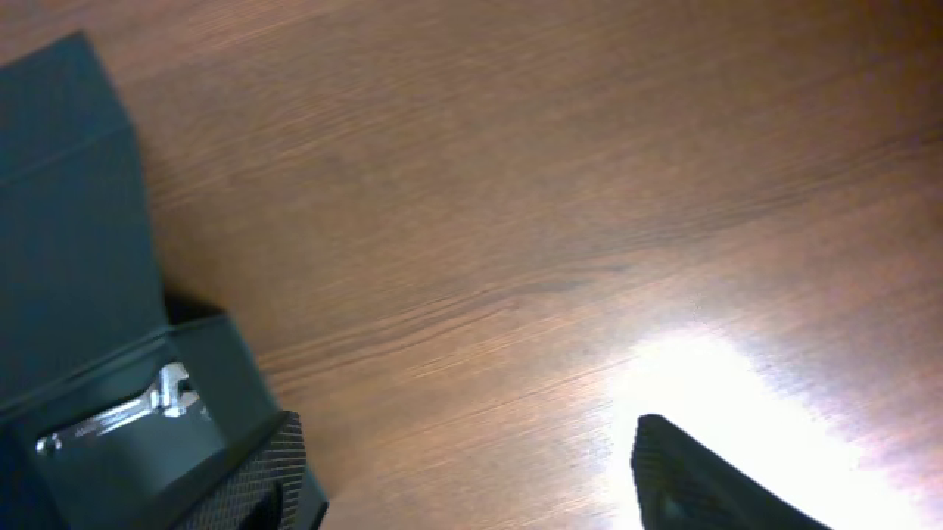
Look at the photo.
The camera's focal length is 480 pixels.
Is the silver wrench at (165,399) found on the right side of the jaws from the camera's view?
Nope.
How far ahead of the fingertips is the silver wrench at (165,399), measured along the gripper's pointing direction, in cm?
22.5 cm.
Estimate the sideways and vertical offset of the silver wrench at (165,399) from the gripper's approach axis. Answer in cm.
Left 24.2 cm, down 18.5 cm.
